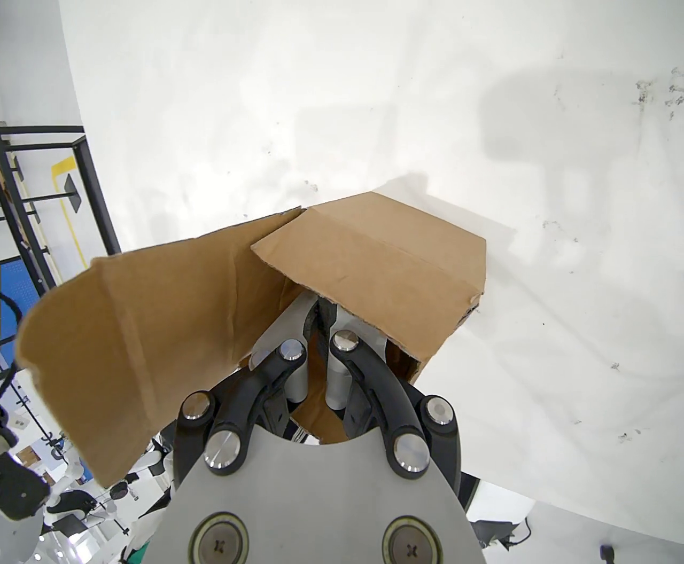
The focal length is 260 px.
The depth of the carton at 373,267 is 0.092 metres.
Measured from the camera, the spot at 488,459 is 0.200 metres away.
Looking through the camera, the spot at 144,151 is about 0.289 metres away.
Relative to the camera, the spot at 113,109 sits at a depth of 0.285 metres.
Between the spot at 279,128 and the spot at 338,371, the one closer to the camera is the spot at 338,371.
The camera is separated from the spot at 357,346 by 0.084 metres.
The distance between the lens and the spot at 265,337 is 0.096 metres.
